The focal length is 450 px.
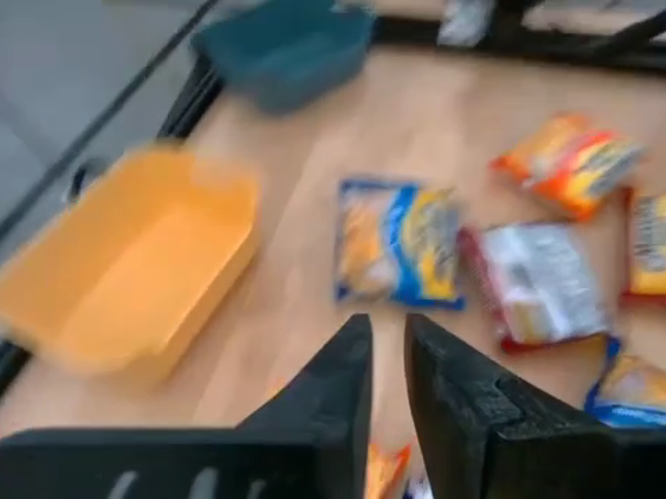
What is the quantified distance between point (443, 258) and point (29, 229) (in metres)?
1.718

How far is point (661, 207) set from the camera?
41.2 cm

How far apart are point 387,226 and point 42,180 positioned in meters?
1.829

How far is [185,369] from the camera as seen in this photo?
1.239 feet

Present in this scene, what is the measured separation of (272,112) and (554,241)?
0.365m

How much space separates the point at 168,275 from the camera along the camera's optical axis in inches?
16.94

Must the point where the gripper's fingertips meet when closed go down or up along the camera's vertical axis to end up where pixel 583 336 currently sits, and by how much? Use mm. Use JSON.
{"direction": "down", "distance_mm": 48}

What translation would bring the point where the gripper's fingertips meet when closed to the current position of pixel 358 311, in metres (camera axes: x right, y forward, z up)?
(0.009, 0.292, -0.035)

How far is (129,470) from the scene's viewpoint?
0.036 m

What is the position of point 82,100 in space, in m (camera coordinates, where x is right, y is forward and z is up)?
(-1.160, 2.115, 0.691)

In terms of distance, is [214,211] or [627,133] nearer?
[214,211]

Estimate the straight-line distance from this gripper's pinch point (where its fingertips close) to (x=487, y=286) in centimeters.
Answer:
29.0

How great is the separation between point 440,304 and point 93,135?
2.009 m

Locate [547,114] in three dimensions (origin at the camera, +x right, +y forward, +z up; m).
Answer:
(0.269, 0.553, 0.170)

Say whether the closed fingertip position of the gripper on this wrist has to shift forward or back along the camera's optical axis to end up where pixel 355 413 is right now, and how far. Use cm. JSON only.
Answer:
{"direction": "back", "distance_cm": 4.7}

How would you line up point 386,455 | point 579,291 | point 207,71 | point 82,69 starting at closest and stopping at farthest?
1. point 386,455
2. point 579,291
3. point 207,71
4. point 82,69

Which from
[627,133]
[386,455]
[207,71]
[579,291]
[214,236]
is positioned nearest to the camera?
[386,455]

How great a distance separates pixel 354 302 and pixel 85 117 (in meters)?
2.073

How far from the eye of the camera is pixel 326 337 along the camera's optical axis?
0.388 m

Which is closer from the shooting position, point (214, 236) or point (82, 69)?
point (214, 236)

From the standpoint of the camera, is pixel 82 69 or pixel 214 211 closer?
pixel 214 211

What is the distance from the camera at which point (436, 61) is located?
63.3 cm

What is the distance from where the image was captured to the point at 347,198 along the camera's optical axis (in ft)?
1.458

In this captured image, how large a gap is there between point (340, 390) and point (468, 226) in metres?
0.376

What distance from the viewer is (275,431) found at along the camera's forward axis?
3.5 centimetres

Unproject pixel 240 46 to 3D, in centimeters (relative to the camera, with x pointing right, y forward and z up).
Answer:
(-12.4, 60.9, 27.3)

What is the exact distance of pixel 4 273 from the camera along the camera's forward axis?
13.47 inches
